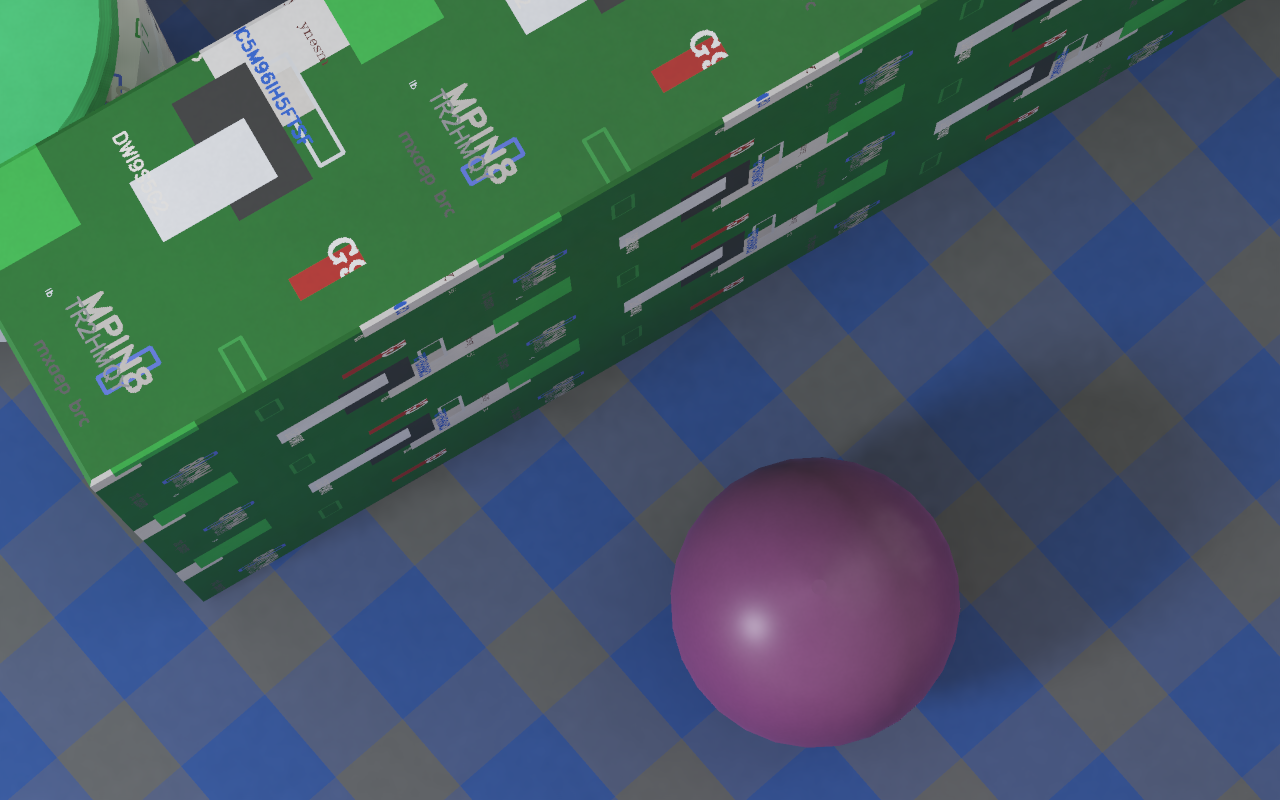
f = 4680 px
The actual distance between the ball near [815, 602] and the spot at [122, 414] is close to 17 cm.
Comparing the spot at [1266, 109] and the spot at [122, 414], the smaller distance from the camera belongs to the spot at [122, 414].
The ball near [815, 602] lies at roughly 89 cm from the camera.
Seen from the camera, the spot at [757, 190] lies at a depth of 85 cm.
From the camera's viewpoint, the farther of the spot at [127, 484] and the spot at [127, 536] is the spot at [127, 536].
